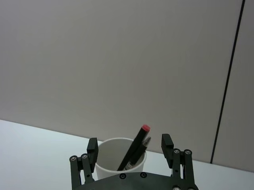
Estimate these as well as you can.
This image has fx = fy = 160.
### I want to know how far the surface at (98, 169) is from the surface at (57, 59). [inches]
13.6 inches

### I'd like the distance from the camera to the surface at (57, 59). [inches]
17.3 inches

### Estimate the distance from the camera to the surface at (234, 163). [inches]
14.4 inches

### Roughly how far is the surface at (17, 18) from the surface at (234, 163) in the actual scene (inches)?
26.6 inches

